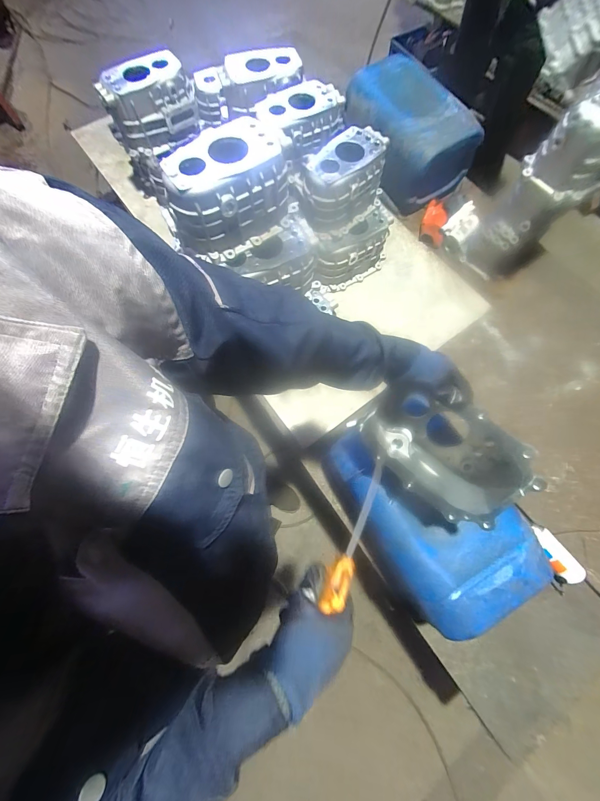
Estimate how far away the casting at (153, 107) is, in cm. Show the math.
Endpoints: (136, 57), (173, 145)
Real size ≈ 29.8 cm
Size in pixels = √((173 − 136)² + (145 − 57)²) = 95 px
Focal length ≈ 320 px
Depth = focal length × real size / size in pixels = 320 × 29.8 / 95 = 100.4 cm
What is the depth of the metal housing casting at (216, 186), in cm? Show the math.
Endpoints: (166, 206), (286, 163)
Real size ≈ 27.3 cm
Size in pixels = √((286 − 166)² + (206 − 163)²) = 127 px
Depth = focal length × real size / size in pixels = 320 × 27.3 / 127 = 68.8 cm
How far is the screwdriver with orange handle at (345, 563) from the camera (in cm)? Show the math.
Endpoints: (379, 454), (335, 614)
Real size ≈ 20.6 cm
Size in pixels = √((379 − 335)² + (614 − 454)²) = 166 px
Depth = focal length × real size / size in pixels = 320 × 20.6 / 166 = 39.7 cm
